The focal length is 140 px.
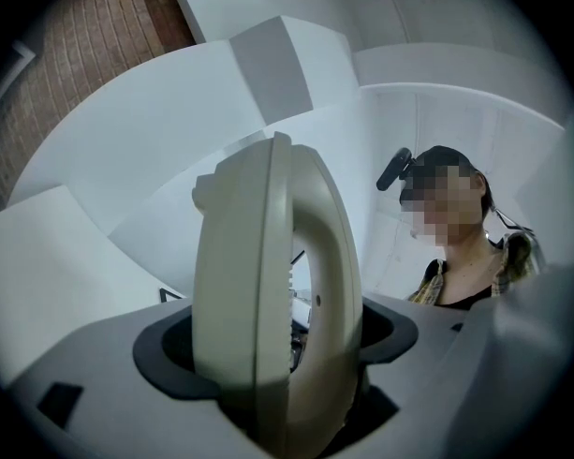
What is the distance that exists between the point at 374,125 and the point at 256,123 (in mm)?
1488

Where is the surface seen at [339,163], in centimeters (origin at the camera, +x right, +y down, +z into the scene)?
(42.0, -52.5, 103.0)

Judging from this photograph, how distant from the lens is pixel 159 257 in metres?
0.564

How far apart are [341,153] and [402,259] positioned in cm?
258.6

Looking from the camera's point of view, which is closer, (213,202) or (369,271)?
(213,202)

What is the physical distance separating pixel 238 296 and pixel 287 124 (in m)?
0.752

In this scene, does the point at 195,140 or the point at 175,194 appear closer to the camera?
the point at 195,140

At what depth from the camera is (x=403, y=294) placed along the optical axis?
114.37 inches

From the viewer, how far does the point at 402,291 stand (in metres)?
2.888

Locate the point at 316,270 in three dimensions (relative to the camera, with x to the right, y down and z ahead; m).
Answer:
(0.022, 0.030, 0.100)

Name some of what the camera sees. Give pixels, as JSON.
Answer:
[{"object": "telephone", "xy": [274, 299]}]

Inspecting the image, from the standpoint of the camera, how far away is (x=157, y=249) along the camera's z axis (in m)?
0.547

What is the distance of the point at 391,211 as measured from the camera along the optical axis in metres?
1.948

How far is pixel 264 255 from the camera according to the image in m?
0.067

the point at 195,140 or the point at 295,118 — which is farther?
the point at 295,118

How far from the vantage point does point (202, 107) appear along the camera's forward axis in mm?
332

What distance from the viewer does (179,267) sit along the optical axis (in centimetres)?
65.5

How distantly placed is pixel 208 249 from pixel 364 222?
2.284 meters
